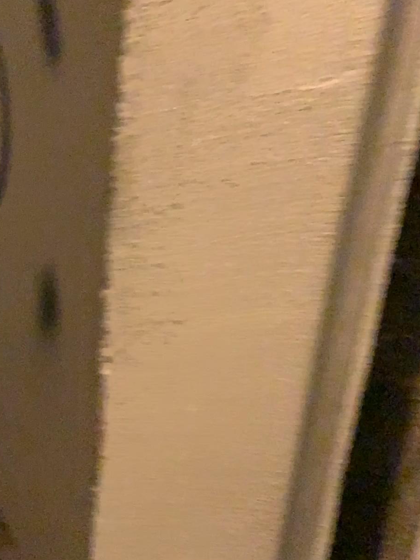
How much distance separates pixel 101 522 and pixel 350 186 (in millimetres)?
457

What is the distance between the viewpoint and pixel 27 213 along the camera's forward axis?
93cm

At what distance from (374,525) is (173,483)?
1.06ft

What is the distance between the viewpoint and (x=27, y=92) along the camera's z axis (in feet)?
2.90

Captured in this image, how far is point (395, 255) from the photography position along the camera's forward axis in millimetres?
806

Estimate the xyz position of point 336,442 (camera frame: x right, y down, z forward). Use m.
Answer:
(0.14, 0.18, 0.84)

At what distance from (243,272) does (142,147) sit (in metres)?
0.16

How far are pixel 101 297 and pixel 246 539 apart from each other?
1.15 feet

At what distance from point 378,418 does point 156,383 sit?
1.09 feet

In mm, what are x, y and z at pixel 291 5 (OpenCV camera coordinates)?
(71, -240, 653)

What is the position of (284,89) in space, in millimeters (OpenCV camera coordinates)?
(68, -175, 681)

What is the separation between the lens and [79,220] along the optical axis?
0.81 metres

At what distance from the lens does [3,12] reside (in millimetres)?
999

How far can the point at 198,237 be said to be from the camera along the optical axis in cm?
72

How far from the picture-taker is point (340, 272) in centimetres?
80

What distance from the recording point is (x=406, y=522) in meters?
0.98

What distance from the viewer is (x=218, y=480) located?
0.83m

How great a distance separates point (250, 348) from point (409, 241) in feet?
0.69
